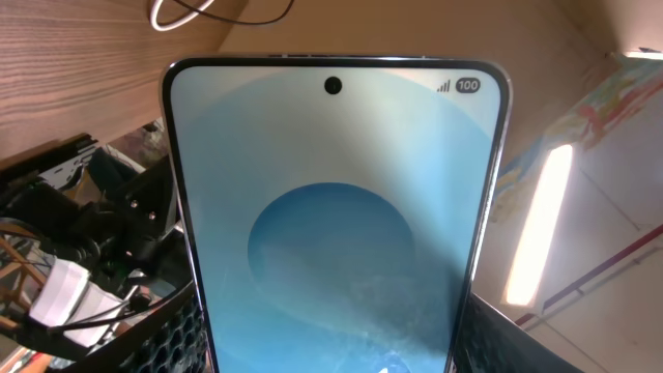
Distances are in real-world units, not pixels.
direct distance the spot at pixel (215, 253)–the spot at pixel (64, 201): 504 mm.
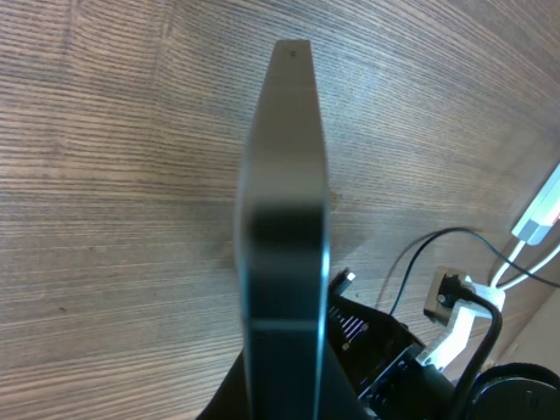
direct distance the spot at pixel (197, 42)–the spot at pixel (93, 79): 50 mm.
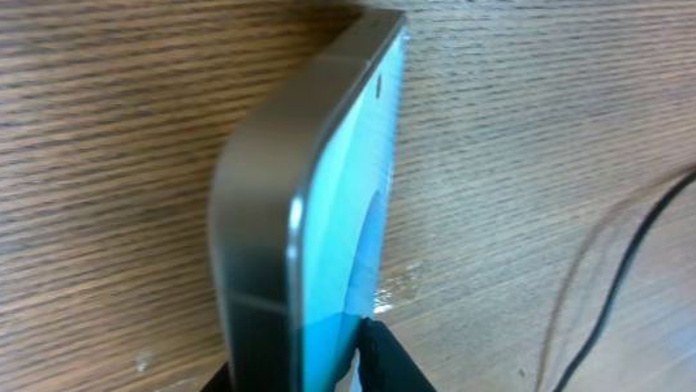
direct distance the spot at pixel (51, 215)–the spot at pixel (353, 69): 65 mm.
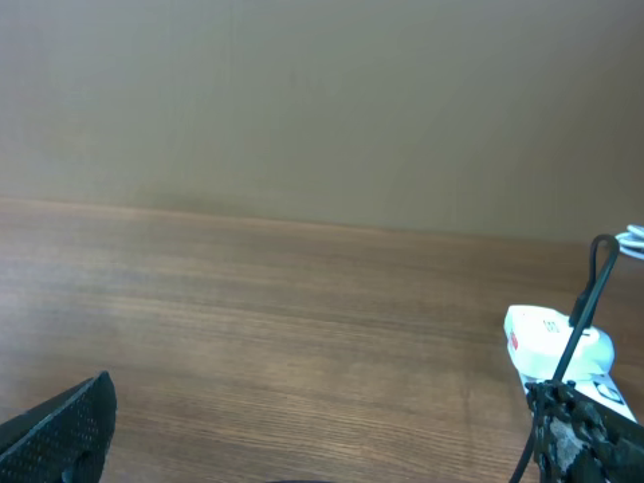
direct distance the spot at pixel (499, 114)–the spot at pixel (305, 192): 282 mm.
